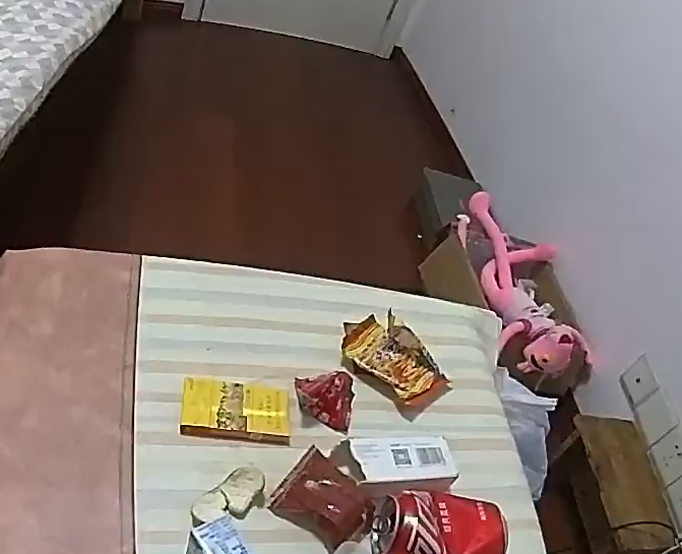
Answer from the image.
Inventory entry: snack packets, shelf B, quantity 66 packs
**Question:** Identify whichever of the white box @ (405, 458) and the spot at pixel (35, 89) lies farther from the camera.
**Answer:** The spot at pixel (35, 89).

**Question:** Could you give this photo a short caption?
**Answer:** Snacks and a drink can on striped cloth

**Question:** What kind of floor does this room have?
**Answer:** Dark reddish-brown wood-look flooring

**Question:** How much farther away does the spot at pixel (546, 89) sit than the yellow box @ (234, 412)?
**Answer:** Around 107.4cm.

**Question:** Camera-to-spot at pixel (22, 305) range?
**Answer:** Around 58.0cm.

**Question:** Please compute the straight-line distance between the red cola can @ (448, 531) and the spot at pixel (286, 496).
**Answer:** Around 14.1cm.

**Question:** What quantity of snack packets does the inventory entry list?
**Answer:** 66 packs

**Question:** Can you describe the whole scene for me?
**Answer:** Several packages, a red drink can and some small boxes lie on a pale striped cloth beside a pink section. To the right, a pink plush toy lies in an open cardboard box against a white wall. A dark reddish floor stretches back toward a pale door, with the corner of a patterned bed or cover at the upper left.

